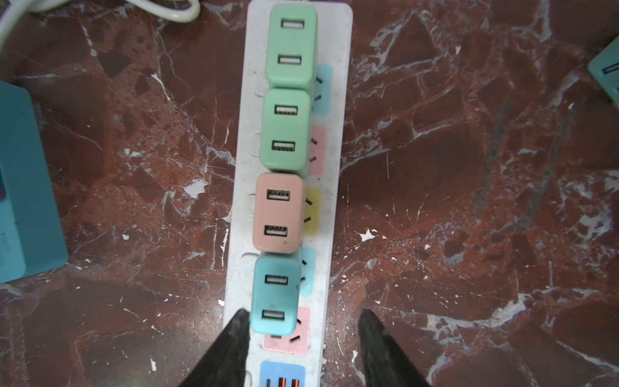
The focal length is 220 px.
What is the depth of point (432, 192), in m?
0.188
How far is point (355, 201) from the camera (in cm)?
19.1
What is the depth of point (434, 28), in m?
0.186
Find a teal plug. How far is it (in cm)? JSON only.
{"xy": [276, 294], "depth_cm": 11.9}
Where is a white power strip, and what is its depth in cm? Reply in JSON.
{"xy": [338, 40], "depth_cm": 15.9}
